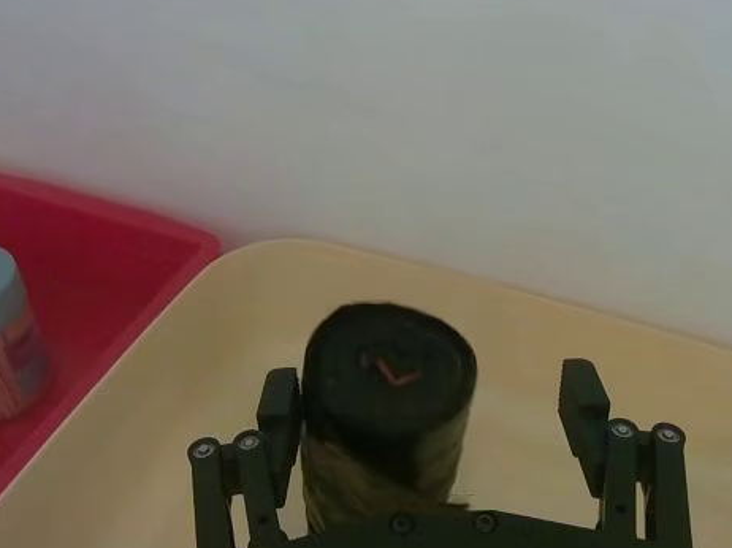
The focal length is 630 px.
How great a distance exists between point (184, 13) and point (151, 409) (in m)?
0.20

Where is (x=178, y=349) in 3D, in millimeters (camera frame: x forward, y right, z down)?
(308, -90, 36)

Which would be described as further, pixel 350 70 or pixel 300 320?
pixel 300 320

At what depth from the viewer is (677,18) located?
0.23 meters

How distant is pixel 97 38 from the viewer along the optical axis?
34.0cm

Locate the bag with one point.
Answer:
[387,385]

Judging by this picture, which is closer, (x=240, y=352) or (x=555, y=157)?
(x=555, y=157)

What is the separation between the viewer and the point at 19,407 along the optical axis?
326 millimetres

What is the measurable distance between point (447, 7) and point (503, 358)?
0.18 m

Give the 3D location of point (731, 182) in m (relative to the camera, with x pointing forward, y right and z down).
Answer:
(0.266, 0.164, -0.041)

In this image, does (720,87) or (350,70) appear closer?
(720,87)

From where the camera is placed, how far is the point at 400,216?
0.34 m

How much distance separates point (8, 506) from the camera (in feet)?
0.75

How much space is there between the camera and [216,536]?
128 millimetres

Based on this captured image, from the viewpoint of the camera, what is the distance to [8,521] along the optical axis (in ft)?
0.75

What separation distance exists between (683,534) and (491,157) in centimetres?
21.1

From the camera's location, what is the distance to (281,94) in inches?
12.66

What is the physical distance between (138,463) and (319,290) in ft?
0.40
